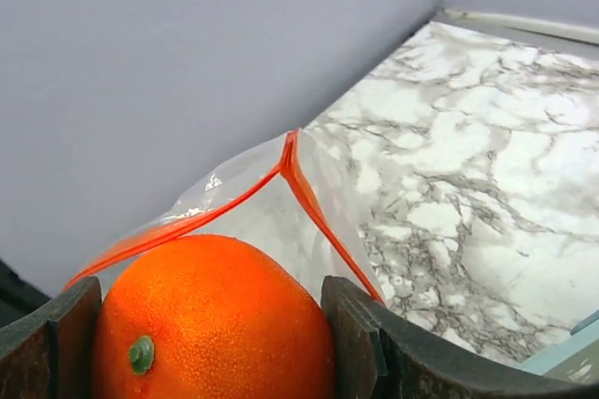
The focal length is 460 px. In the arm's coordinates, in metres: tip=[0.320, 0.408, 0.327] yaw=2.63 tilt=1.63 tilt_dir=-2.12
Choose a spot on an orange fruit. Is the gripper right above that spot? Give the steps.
Orange fruit: pixel (214, 349)
Where the gripper would land: (214, 285)
Gap right in the image ≈ 0.012 m
Gap up in the image ≈ -0.036 m
Image right, in the arm's axes = (cos(yaw), sin(yaw)) = (cos(2.63), sin(2.63)) = (-0.872, 0.490)
Image up, in the arm's axes = (-sin(yaw), cos(yaw)) = (-0.490, -0.872)
Move = gap right × image right + gap up × image up = 0.012 × (-0.872, 0.490) + (-0.036) × (-0.490, -0.872) = (0.007, 0.037) m
Target = tip + move = (0.320, 0.408) + (0.007, 0.037) = (0.327, 0.445) m
Distance to move = √(0.007² + 0.037²) = 0.038 m
Lined up (within 0.02 m)? 0.038 ≥ 0.02, so no
